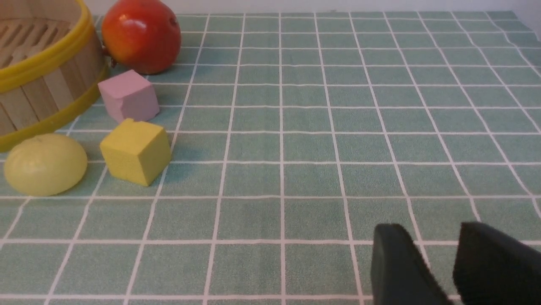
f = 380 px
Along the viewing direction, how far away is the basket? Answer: Roughly 33.1 cm.
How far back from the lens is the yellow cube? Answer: Roughly 28.9 cm.
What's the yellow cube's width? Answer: Roughly 5.5 cm.
